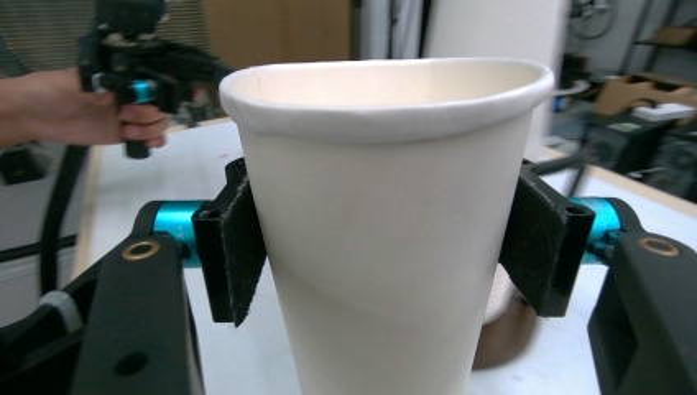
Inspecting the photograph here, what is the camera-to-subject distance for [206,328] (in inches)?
9.33

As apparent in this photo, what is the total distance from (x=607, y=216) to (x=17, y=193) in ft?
6.748

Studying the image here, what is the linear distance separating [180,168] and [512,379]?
0.408 metres

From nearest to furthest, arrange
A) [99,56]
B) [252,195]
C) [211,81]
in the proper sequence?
[252,195] < [99,56] < [211,81]

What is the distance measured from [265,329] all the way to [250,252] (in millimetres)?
169

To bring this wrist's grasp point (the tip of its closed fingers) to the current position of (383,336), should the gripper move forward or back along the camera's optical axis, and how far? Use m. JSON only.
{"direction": "back", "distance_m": 0.033}

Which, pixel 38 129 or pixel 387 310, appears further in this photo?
pixel 38 129

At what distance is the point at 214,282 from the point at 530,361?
0.210 m

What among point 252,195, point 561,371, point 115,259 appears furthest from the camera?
point 561,371

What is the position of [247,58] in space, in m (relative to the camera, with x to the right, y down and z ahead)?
(-0.586, -0.806, 2.074)

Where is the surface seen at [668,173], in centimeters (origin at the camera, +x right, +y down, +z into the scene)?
(126.9, -9.2, 140.6)

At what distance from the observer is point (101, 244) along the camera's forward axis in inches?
12.38

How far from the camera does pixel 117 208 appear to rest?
36.4cm

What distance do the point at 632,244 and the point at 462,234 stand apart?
32mm

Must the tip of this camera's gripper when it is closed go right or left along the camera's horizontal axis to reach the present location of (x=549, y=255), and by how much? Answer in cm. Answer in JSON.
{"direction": "right", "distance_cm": 3.5}

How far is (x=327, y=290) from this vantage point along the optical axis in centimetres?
7.5

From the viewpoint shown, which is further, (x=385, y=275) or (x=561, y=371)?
(x=561, y=371)

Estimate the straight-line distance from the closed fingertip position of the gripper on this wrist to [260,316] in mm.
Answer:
168

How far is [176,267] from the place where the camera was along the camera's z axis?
6.3 cm

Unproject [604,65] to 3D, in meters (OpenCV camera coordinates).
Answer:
(2.177, -1.121, 3.014)

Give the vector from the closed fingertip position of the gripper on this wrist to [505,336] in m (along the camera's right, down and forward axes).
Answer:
(0.087, 0.079, 0.105)

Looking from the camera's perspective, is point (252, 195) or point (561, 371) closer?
point (252, 195)

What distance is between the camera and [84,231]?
1.093 feet

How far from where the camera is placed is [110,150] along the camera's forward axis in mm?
493

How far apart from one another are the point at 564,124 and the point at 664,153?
1120mm

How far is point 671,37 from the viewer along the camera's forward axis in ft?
8.424

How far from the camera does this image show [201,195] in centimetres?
38.5
